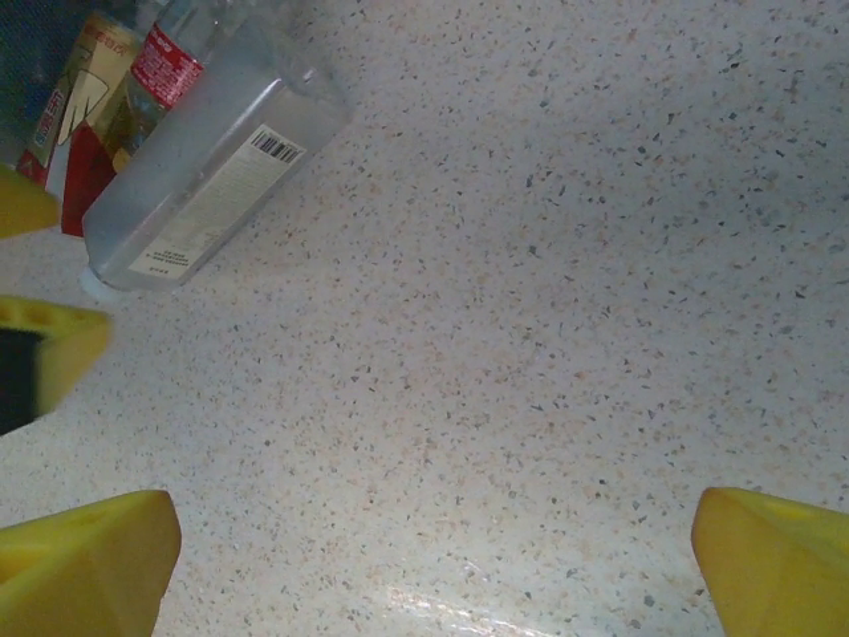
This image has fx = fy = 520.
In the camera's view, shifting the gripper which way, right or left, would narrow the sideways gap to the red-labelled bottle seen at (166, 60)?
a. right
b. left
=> b.
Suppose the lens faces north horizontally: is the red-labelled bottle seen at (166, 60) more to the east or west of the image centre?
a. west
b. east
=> a.
